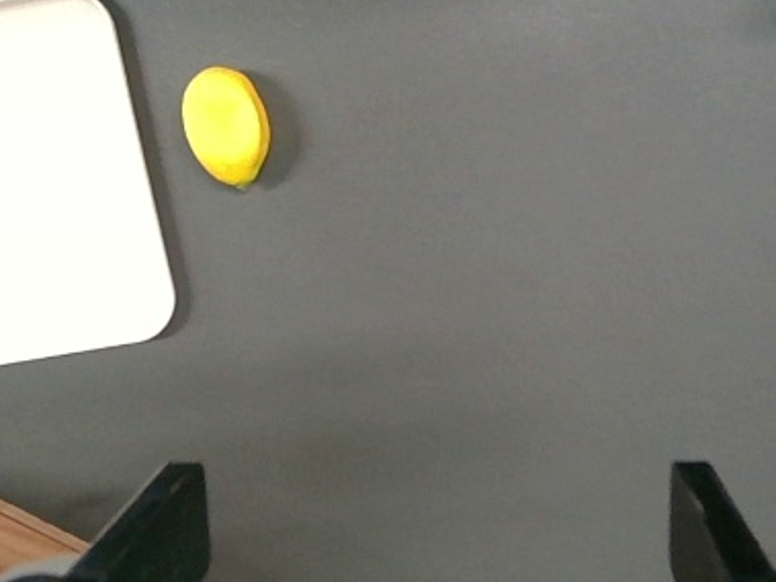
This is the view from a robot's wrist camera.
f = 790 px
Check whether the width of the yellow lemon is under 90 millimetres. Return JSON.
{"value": true}
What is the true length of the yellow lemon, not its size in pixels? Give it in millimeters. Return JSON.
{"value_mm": 86}
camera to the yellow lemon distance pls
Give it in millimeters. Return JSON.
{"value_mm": 551}
